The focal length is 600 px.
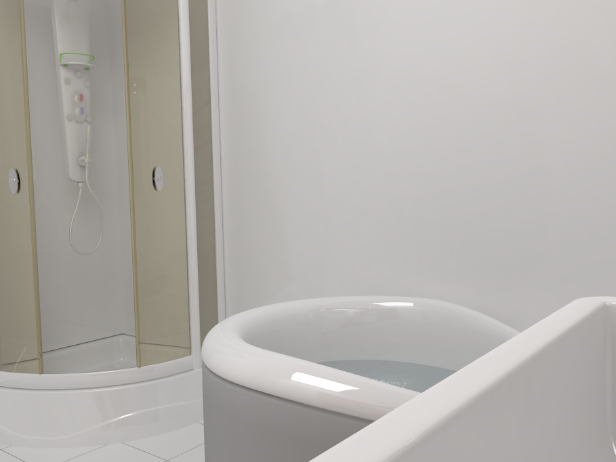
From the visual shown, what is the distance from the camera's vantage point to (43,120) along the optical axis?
313 cm

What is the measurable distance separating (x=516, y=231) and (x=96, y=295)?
7.71 feet

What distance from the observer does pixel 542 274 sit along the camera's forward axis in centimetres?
203

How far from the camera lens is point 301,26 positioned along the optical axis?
102 inches

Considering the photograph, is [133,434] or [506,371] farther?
[133,434]

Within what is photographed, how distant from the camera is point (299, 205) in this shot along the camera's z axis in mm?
2667

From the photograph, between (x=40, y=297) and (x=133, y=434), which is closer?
(x=133, y=434)

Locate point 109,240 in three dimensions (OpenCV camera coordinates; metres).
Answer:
(-1.13, 0.05, 3.45)

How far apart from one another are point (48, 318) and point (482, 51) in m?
2.50

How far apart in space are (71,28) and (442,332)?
7.67ft

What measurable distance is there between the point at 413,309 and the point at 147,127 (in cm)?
136

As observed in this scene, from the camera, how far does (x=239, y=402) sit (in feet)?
4.91

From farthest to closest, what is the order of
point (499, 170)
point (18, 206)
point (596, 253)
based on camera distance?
point (18, 206), point (499, 170), point (596, 253)

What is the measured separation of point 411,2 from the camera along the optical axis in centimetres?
226

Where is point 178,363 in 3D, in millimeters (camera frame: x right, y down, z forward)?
(-585, 599, 2730)

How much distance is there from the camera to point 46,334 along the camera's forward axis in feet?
10.4

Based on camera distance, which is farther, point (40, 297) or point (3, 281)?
point (40, 297)

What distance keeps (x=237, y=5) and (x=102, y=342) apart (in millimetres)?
1943

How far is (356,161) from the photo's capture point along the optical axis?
8.09 feet

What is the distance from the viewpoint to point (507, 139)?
2074mm

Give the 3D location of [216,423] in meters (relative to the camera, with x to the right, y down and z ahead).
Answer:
(-0.24, 0.51, 1.60)

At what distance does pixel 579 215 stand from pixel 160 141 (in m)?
1.71

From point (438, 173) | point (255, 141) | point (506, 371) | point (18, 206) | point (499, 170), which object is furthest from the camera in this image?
point (255, 141)
